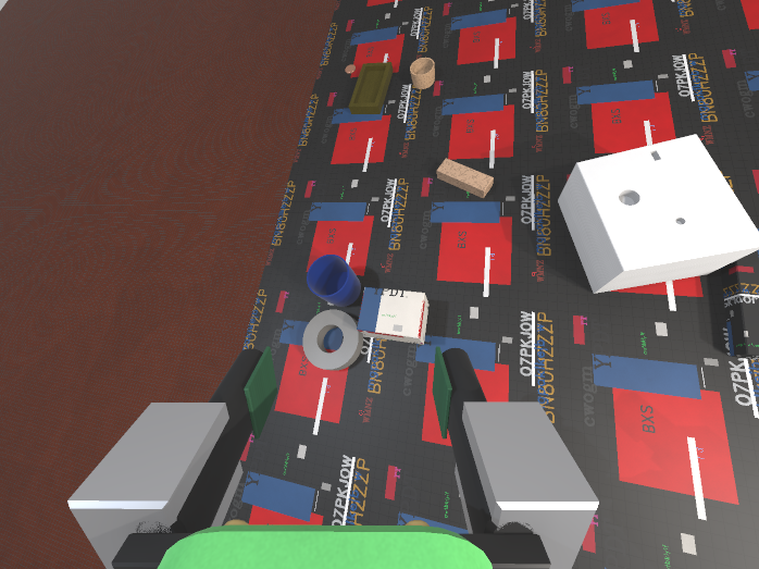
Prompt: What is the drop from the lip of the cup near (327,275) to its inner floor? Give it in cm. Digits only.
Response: 4.7

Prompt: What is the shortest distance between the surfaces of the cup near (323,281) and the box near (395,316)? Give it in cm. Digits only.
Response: 1.9

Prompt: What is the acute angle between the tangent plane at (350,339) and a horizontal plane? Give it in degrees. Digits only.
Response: 0

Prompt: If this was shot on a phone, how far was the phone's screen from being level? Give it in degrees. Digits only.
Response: 23

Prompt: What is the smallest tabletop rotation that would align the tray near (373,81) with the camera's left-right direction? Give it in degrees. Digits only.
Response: 76

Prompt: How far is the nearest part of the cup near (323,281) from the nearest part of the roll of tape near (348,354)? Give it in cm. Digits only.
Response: 0.7

